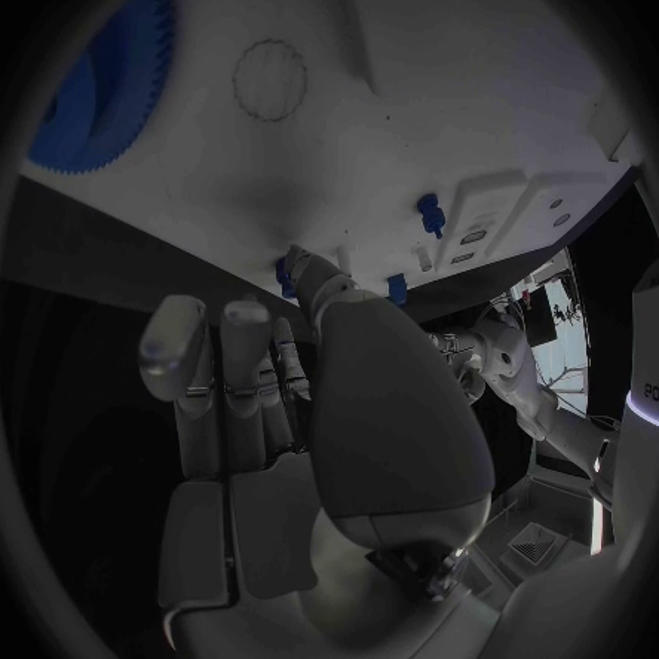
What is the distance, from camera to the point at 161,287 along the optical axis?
0.413 feet

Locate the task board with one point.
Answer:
[425,109]

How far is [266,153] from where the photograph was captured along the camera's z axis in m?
0.066

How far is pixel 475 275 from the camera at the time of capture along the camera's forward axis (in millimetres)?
267

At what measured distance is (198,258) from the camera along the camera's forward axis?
11.2 cm

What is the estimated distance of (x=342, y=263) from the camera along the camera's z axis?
0.468 feet

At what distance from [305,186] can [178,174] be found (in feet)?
0.186

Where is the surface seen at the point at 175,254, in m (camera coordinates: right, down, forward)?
(-0.096, -0.038, 0.100)

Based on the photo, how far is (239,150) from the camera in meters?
0.061

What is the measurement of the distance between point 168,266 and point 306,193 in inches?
3.98

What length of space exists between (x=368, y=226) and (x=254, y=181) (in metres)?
0.077

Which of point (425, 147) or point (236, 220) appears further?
point (236, 220)

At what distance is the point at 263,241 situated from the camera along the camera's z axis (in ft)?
0.380

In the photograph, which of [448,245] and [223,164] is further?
[448,245]

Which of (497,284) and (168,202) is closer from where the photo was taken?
(168,202)

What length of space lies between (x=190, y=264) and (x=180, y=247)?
0.020 m

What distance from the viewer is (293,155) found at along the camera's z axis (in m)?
0.070

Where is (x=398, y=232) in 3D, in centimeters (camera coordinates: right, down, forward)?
(5.1, -5.8, 13.7)
